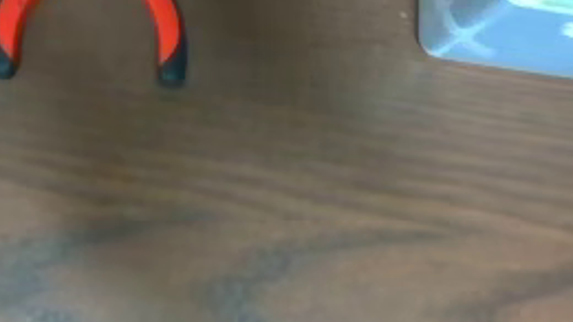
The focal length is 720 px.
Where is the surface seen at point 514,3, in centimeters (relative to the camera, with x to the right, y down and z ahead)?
(7.4, -5.1, 24.1)

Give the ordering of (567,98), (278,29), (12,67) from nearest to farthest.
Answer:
(12,67), (278,29), (567,98)

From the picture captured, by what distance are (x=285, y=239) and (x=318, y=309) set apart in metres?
0.033

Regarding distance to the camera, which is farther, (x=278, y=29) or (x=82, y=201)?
(x=278, y=29)

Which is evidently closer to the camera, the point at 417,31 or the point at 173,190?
the point at 173,190

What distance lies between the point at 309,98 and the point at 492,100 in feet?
0.281

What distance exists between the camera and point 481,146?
1.084 ft

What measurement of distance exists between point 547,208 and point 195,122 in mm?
164

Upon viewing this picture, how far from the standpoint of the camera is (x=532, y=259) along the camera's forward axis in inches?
12.81

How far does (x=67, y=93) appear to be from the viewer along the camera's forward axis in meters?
0.298

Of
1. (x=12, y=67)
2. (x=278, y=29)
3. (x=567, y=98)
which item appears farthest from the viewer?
(x=567, y=98)

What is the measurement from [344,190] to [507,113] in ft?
0.283

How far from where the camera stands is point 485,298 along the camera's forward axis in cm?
31.8

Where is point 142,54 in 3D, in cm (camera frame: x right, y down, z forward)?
(-6.3, -4.6, 30.8)

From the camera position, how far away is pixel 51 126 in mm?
294

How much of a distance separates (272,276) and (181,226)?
44 millimetres

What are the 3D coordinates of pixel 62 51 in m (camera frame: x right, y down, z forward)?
(-0.095, -0.046, 0.301)

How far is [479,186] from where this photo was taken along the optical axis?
1.072 ft

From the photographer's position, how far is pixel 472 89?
0.335 metres

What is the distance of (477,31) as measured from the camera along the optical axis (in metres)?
0.282

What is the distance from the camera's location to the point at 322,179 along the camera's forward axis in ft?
1.027

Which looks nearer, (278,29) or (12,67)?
(12,67)
